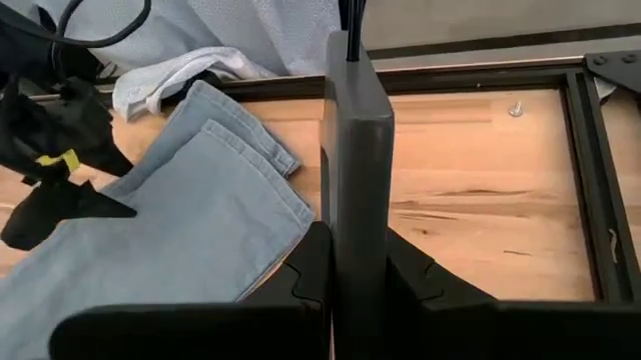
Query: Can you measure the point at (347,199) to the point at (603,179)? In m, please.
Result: 0.291m
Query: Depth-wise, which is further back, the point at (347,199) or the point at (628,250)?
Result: The point at (628,250)
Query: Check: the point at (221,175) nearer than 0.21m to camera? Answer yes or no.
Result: No
